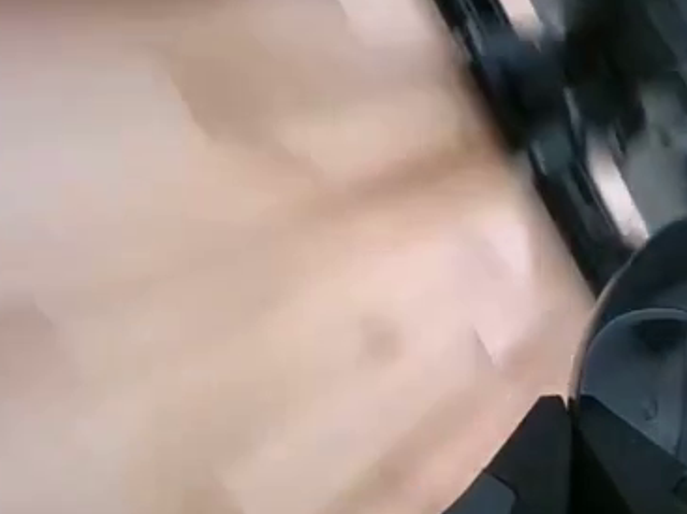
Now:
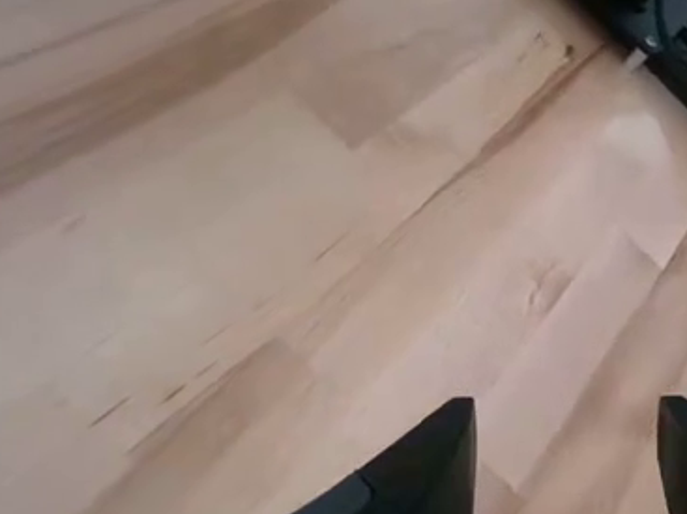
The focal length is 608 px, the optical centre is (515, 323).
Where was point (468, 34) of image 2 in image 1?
[371, 84]
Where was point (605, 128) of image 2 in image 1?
[478, 219]
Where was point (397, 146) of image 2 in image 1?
[257, 155]
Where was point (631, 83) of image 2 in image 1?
[515, 193]
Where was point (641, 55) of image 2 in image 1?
[530, 170]
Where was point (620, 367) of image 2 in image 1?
[426, 454]
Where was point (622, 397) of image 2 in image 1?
[419, 486]
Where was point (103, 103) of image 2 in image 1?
out of view
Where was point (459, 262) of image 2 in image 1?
[285, 294]
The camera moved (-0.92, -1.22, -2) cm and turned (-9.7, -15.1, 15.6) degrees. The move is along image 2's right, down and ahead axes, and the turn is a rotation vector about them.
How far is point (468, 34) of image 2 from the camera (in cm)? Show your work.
Same point in image 1: (371, 84)
Lens distortion: small
Without the rotation = (371, 84) rotated by (9.7, 15.1, -15.6) degrees = (453, -1)
Shift in y = -1 - 34 = -35 px
Pixels from centre = -1 - 323 = -324 px
Depth = (focal length * move down - pixels from centre * move ahead) / shift = (608 * (-1.22) - (-324) * (-2)) / (-35) = (-741.76 - 648) / (-35) = -1389.76 / (-35) = 39.7 cm
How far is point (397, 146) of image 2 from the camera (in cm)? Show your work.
Same point in image 1: (257, 155)
Lens distortion: small
Without the rotation = (257, 155) rotated by (9.7, 15.1, -15.6) degrees = (374, 112)
Shift in y = 112 - 146 = -34 px
Pixels from centre = 112 - 323 = -211 px
Depth = (focal length * move down - pixels from centre * move ahead) / shift = (608 * (-1.22) - (-211) * (-2)) / (-34) = (-741.76 - 422) / (-34) = -1163.76 / (-34) = 34.2 cm
